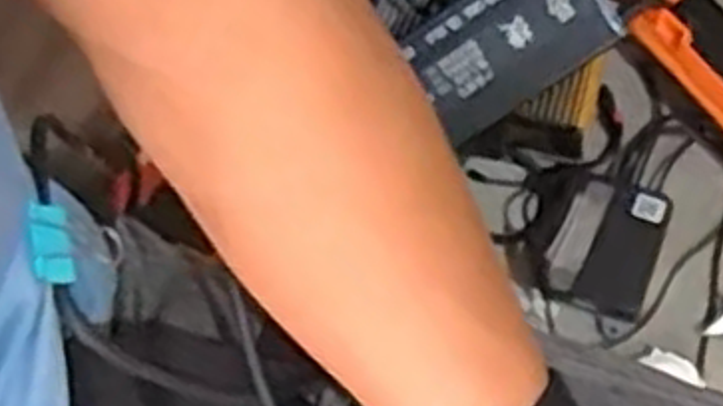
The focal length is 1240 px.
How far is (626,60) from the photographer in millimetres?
1052

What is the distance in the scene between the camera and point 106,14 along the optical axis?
35.1 cm

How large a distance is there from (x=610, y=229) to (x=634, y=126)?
0.406 ft

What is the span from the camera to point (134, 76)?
14.63 inches

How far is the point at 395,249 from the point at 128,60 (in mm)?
95

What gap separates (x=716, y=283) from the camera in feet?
3.177

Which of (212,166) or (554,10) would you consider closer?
(212,166)

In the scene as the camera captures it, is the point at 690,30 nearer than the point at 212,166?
No

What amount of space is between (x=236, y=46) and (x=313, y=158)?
0.130ft

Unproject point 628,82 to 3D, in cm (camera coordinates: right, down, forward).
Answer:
(23.0, -10.4, 105.5)

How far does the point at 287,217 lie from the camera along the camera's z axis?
384 millimetres

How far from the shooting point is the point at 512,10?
0.917m

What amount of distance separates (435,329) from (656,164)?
686 mm

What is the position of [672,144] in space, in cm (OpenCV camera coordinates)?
(26.3, -5.0, 103.4)

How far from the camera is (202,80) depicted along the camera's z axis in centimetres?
36.6

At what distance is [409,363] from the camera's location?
391 mm

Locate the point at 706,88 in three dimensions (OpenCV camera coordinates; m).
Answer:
(0.279, -0.093, 0.982)

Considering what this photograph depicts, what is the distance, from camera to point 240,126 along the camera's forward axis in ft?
1.222

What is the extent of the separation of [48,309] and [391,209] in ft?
0.339

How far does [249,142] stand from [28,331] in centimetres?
8.3
